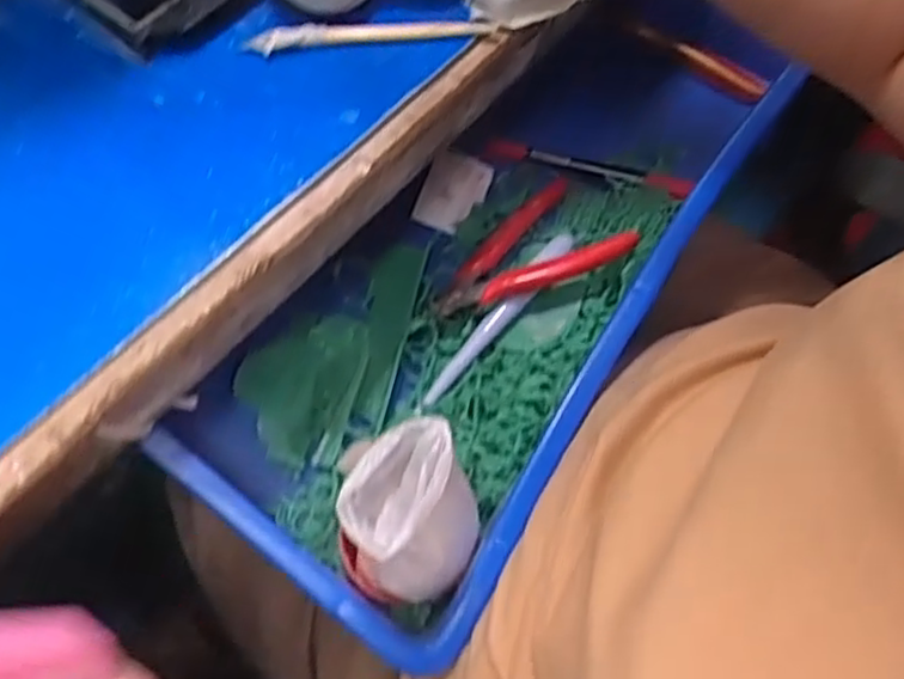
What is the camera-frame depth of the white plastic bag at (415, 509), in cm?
38.6
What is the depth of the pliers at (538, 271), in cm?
49.4
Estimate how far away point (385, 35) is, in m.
0.402
